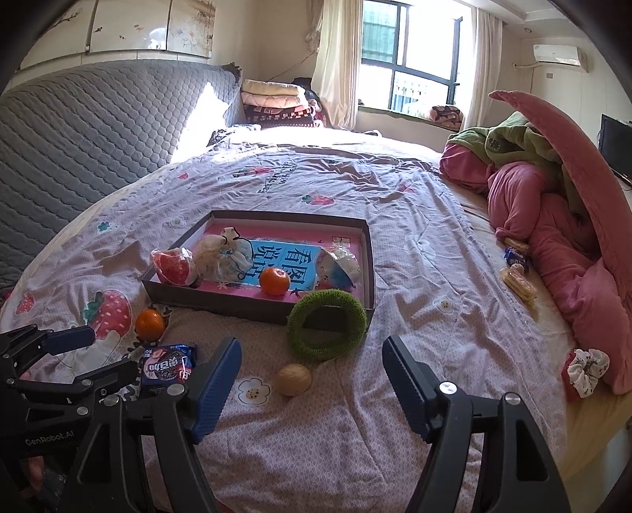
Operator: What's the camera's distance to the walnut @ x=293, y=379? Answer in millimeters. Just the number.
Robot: 198
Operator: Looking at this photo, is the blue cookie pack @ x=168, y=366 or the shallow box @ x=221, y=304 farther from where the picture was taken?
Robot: shallow box
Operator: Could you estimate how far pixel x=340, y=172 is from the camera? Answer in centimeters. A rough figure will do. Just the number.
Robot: 71
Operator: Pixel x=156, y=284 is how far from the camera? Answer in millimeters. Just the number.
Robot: 266
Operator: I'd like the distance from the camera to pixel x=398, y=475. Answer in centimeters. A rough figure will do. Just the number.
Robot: 14
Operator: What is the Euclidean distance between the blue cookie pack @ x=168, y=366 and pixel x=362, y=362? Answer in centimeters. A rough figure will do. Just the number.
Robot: 20
